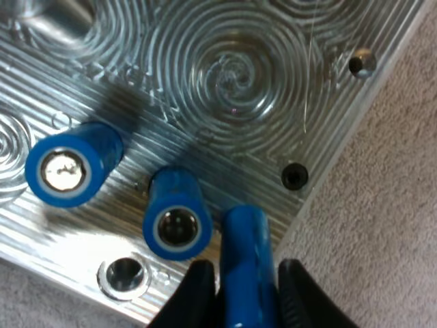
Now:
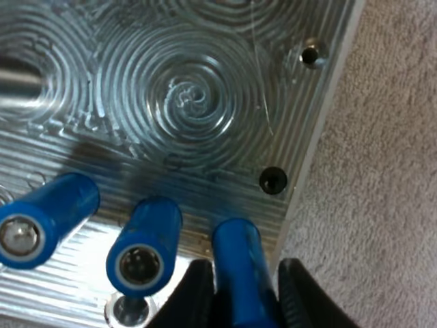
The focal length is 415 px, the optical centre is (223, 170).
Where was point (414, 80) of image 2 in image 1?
[425, 114]
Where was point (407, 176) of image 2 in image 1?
[398, 203]
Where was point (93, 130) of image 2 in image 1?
[132, 83]
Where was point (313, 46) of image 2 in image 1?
[360, 56]
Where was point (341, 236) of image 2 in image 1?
[325, 246]
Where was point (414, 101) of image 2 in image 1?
[421, 134]
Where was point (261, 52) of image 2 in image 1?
[314, 49]
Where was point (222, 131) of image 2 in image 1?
[258, 117]
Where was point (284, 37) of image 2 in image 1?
[339, 40]
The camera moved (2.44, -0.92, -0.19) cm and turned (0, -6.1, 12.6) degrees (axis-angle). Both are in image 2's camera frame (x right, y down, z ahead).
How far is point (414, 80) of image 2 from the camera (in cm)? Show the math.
In image 1: (425, 114)
Lens distortion: small
Without the rotation = (425, 114) rotated by (0, 6.1, -12.6) degrees = (464, 60)
Parallax in x = 464 - 414 = 50 px
Pixels from centre = 464 - 223 = 241 px
Depth = (focal length · move right - pixels from centre · move ahead) / parallax = (415 · 2.44 - 241 · (-0.19)) / 50 = (1012.6 - (-45.79)) / 50 = 1058.39 / 50 = 21.2 cm
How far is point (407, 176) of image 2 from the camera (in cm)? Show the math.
In image 1: (398, 203)
Lens distortion: small
Without the rotation = (398, 203) rotated by (0, 6.1, -12.6) degrees = (456, 159)
Parallax in x = 456 - 407 = 49 px
Pixels from centre = 456 - 223 = 233 px
Depth = (focal length · move right - pixels from centre · move ahead) / parallax = (415 · 2.44 - 233 · (-0.19)) / 49 = (1012.6 - (-44.27)) / 49 = 1056.87 / 49 = 21.6 cm
